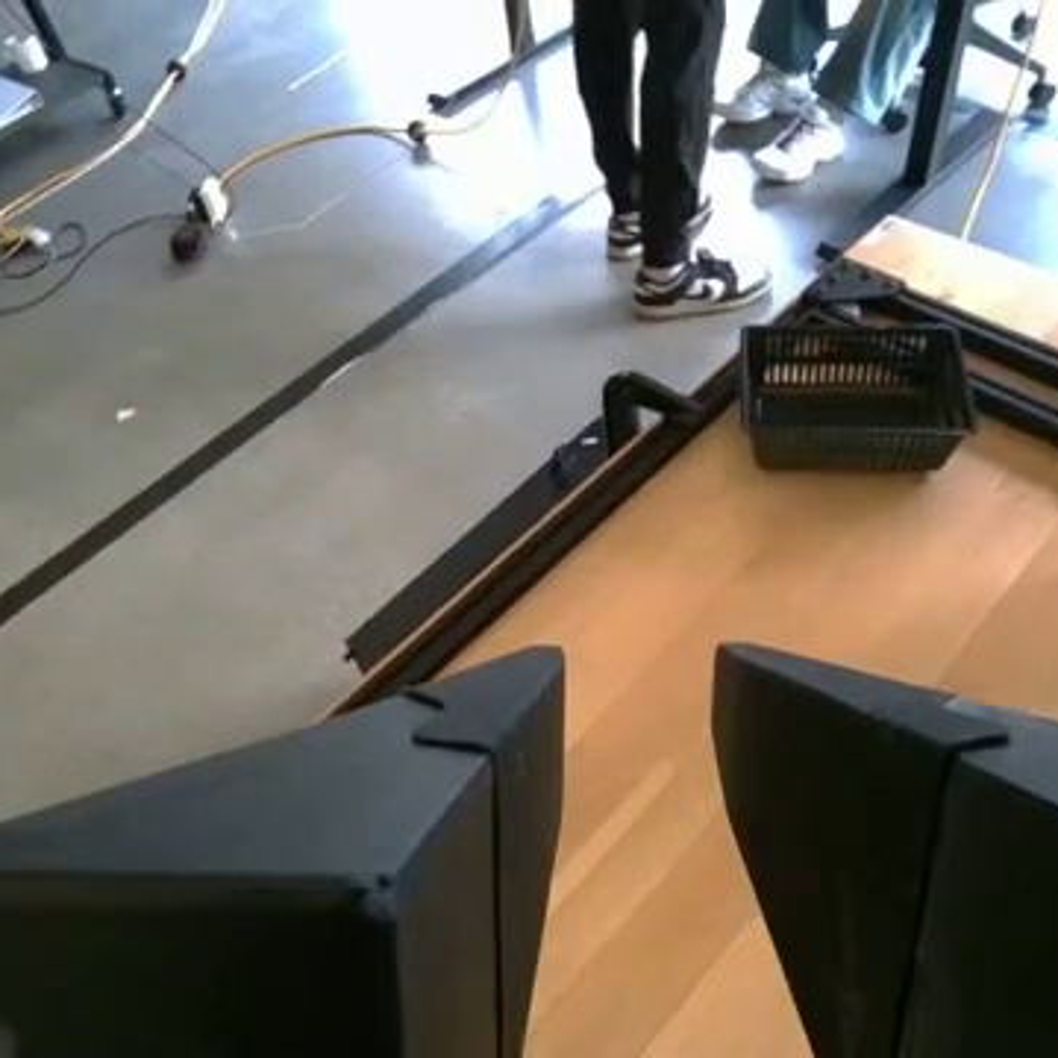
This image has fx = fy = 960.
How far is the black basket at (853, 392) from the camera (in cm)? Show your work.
Actual size ≈ 16.4 cm
Edges: (742, 398), (971, 398)
Size in pixels = 971 − 742 = 229 px
Depth = focal length × actual size / size in pixels = 960 × 16.4 / 229 = 68.8 cm
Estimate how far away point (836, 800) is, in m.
0.078
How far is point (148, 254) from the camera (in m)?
2.869
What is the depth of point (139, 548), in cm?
206.1
